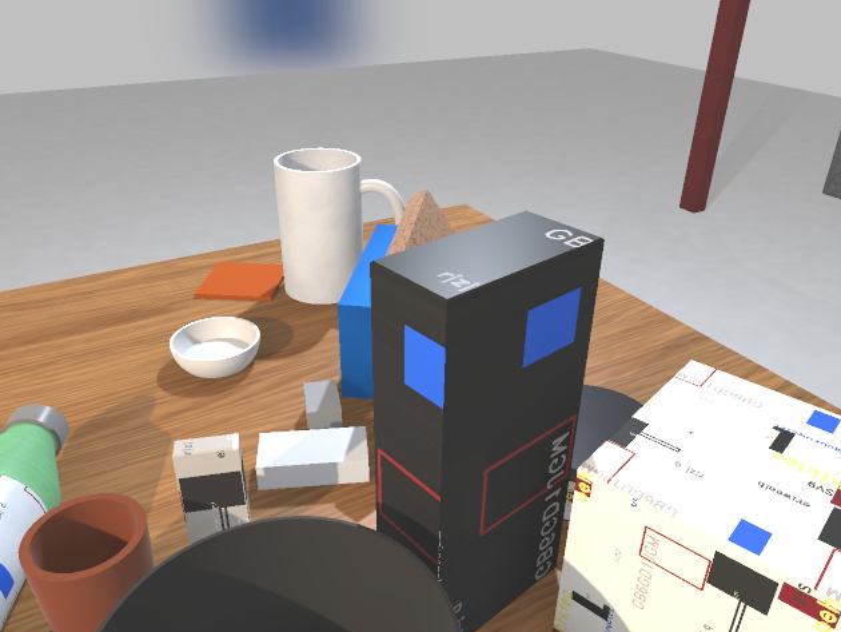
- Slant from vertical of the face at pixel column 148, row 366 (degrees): 90°
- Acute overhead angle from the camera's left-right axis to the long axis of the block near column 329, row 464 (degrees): 7°
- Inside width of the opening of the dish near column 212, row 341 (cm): 5.6 centimetres
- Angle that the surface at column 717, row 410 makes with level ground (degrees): 0°
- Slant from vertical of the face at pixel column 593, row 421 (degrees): 90°
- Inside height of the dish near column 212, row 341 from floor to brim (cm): 1.4 centimetres
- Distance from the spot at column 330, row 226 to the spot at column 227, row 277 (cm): 12.0 centimetres
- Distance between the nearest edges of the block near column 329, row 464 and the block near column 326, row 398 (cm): 1.1 centimetres
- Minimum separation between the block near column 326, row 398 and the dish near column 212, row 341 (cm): 5.9 centimetres
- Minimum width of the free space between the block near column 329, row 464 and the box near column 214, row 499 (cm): 3.4 centimetres
